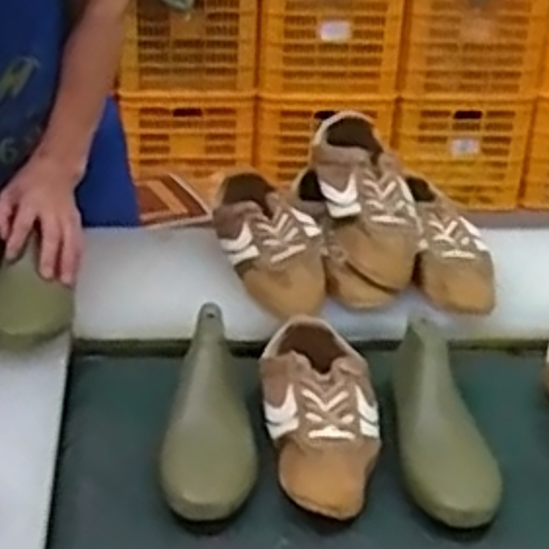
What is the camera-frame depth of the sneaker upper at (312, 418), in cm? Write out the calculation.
Edge pixels: (310, 316), (340, 521)
Real size across the line of sight ≈ 20.1 cm
Size in pixels = sqrt((340 - 310)^2 + (521 - 316)^2) = 207 px
Focal length ≈ 1090 px
Distance from the camera = focal length * real size / size in pixels = 1090 * 20.1 / 207 = 105.8 cm
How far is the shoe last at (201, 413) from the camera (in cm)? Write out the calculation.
Edge pixels: (208, 302), (207, 521)
Real size across the line of sight ≈ 21.0 cm
Size in pixels = sqrt((208 - 207)^2 + (521 - 302)^2) = 219 px
Distance from the camera = focal length * real size / size in pixels = 1090 * 21.0 / 219 = 104.5 cm
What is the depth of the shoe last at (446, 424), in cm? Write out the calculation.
Edge pixels: (408, 323), (491, 521)
Real size across the line of sight ≈ 20.8 cm
Size in pixels = sqrt((491 - 408)^2 + (521 - 323)^2) = 215 px
Distance from the camera = focal length * real size / size in pixels = 1090 * 20.8 / 215 = 105.5 cm
